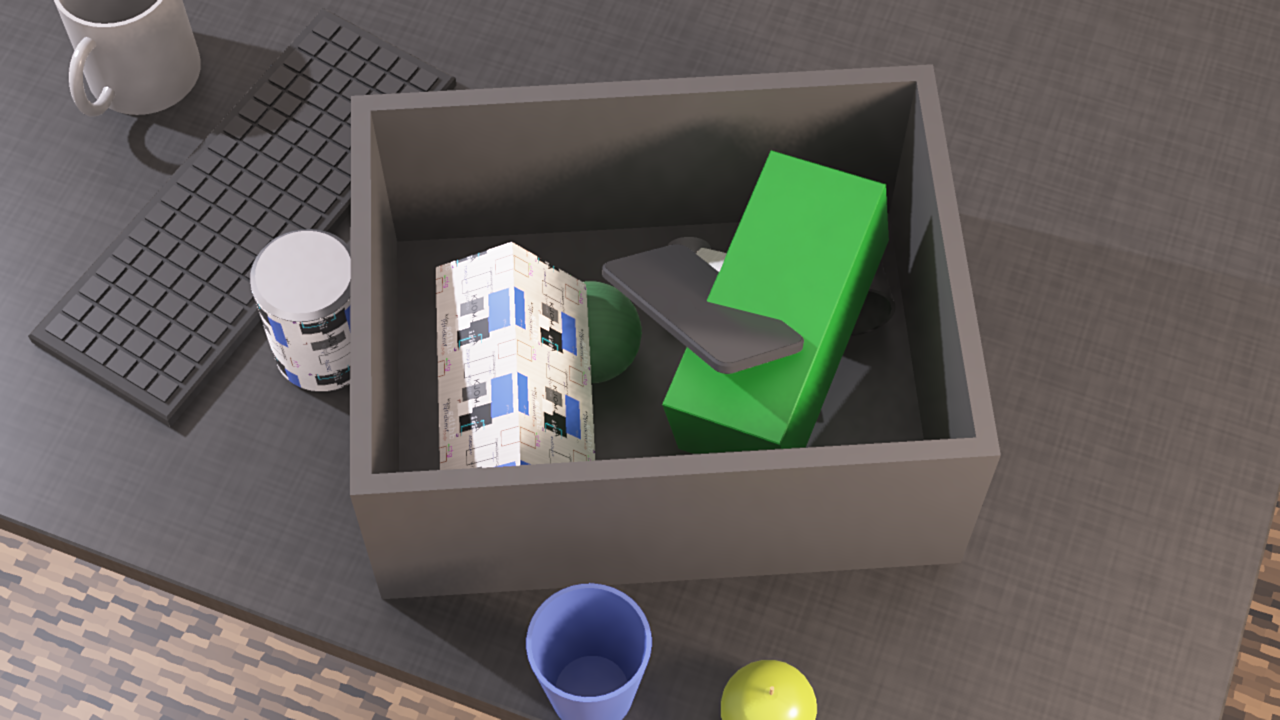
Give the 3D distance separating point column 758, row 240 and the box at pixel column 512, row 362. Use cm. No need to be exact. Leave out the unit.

18

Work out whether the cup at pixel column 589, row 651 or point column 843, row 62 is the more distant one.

point column 843, row 62

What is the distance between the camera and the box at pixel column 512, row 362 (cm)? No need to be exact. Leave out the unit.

127

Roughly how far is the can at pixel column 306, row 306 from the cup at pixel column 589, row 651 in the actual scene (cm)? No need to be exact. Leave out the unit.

30

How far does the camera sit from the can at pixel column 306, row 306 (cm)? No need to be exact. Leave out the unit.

133

